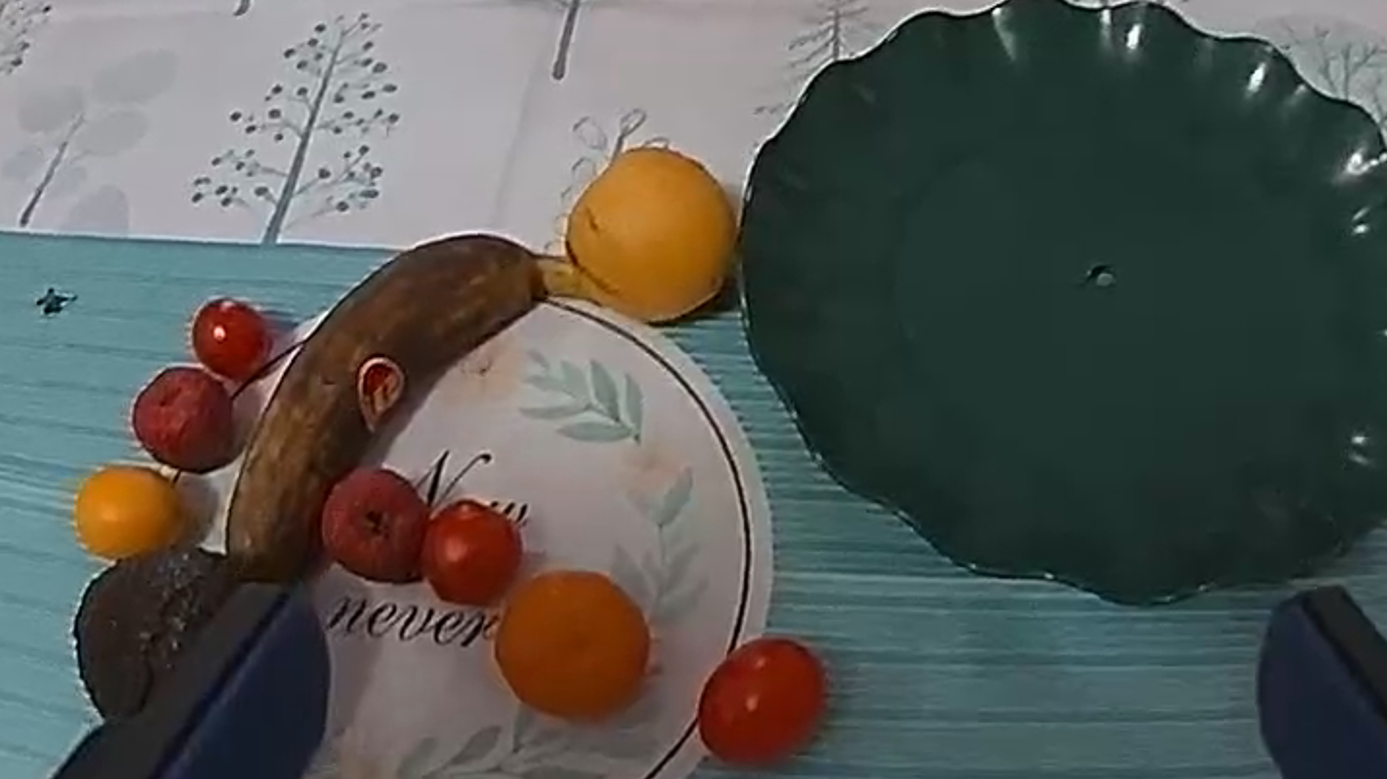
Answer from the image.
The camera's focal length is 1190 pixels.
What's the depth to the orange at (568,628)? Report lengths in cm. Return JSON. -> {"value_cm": 28.9}
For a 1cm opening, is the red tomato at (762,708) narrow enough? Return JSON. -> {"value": false}
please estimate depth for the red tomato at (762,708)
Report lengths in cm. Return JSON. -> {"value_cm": 28.2}
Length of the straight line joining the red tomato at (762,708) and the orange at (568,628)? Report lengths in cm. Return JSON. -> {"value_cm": 5.3}
